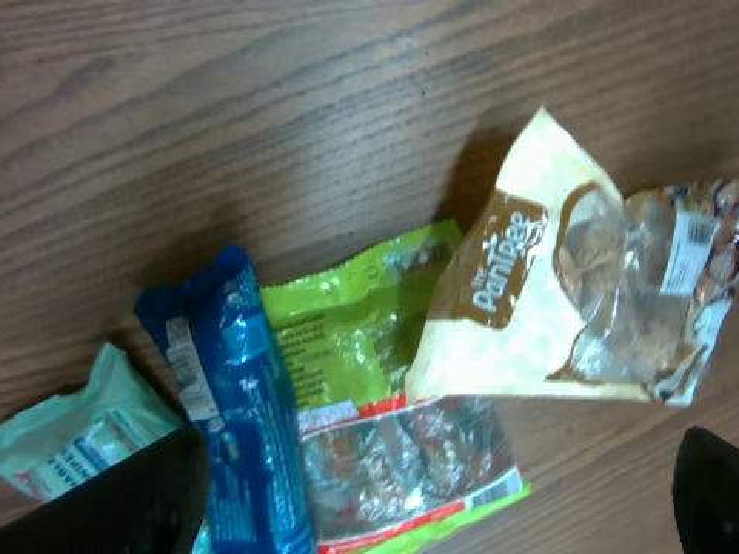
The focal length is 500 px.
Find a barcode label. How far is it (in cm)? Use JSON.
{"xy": [695, 233], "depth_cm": 29.5}
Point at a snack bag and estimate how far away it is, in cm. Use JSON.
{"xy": [588, 285], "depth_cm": 27.7}
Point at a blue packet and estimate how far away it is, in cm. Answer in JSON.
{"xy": [202, 316], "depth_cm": 22.3}
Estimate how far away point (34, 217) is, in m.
0.230
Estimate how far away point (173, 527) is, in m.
0.086
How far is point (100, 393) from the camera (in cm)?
23.0
